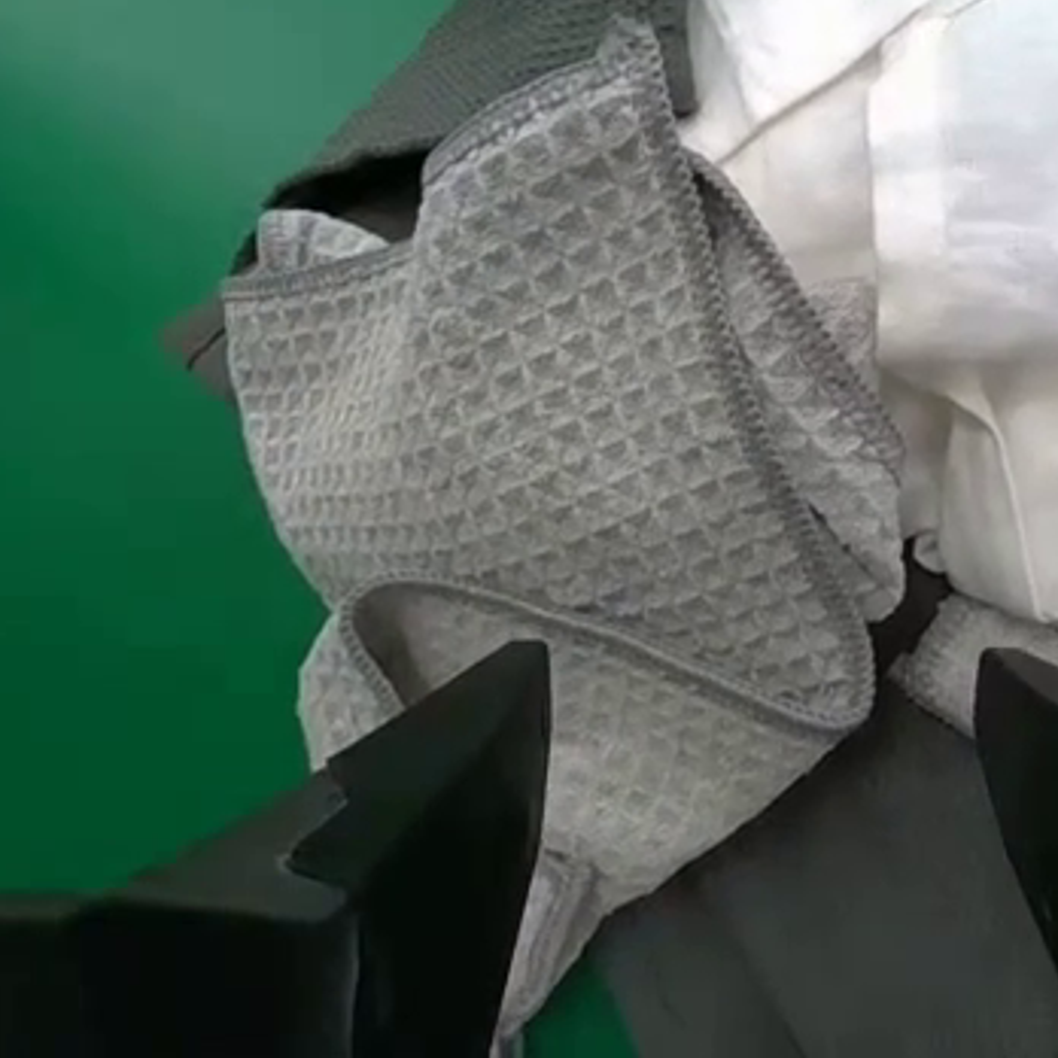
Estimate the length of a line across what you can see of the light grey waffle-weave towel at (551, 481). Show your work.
Physical span ≈ 13.9 cm
Edges: (388, 246), (771, 795)
Span in pixels = √((771 - 388)² + (795 - 246)²) = 669 px
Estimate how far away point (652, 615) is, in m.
0.191
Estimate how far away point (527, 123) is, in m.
0.163
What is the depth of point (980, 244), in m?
0.157
